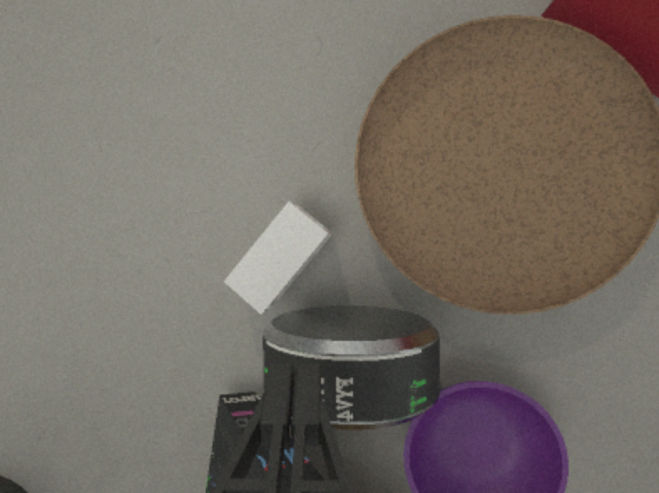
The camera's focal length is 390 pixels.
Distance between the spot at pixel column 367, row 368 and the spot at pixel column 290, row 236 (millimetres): 82 mm
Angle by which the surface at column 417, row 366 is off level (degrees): 43°
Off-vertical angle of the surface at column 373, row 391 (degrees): 76°
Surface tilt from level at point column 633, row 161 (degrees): 33°
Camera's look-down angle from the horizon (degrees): 85°
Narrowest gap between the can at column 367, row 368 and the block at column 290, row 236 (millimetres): 7 mm
